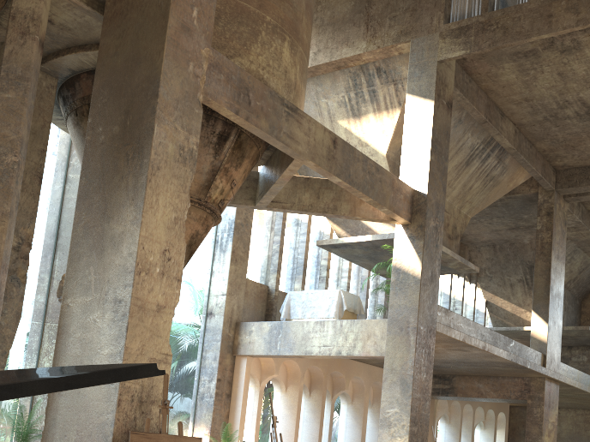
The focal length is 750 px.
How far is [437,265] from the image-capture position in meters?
13.8

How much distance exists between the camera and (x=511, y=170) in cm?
1952

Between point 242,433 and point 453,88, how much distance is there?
810 cm

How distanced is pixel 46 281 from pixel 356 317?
91.6ft

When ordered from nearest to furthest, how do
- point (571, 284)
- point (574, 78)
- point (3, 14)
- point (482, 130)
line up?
point (3, 14)
point (574, 78)
point (482, 130)
point (571, 284)

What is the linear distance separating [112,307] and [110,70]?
267cm

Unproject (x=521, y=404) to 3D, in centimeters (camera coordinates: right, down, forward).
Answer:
(844, 679, 2720)

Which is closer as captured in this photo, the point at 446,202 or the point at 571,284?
the point at 446,202

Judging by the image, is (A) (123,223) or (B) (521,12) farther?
(B) (521,12)

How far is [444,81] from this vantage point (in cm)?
1461

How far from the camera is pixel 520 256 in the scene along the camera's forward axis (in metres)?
25.0

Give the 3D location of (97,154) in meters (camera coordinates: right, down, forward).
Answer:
(-2.08, -0.68, 8.17)

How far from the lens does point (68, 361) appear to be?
7.52 metres

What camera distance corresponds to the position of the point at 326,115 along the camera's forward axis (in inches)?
666

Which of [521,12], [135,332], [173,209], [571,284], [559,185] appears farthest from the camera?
[571,284]

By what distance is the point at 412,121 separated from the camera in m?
14.4

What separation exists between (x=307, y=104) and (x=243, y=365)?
19.3 ft

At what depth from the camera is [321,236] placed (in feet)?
63.1

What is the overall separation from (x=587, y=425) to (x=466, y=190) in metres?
12.5

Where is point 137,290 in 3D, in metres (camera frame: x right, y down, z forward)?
(-1.52, 0.67, 7.27)

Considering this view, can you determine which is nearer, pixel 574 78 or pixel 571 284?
pixel 574 78

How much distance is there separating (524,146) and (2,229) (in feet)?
44.8

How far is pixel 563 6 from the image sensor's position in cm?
1321
